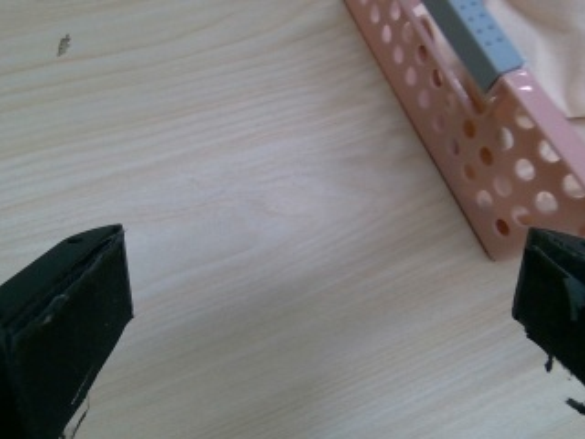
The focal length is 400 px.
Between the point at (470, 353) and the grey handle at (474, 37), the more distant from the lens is the point at (470, 353).
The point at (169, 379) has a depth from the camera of 0.169m.
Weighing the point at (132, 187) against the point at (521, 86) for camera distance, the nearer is the point at (521, 86).
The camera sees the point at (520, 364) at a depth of 0.185m.
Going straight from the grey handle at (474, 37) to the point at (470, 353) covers 0.136m.
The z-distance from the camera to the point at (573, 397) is 0.182m.
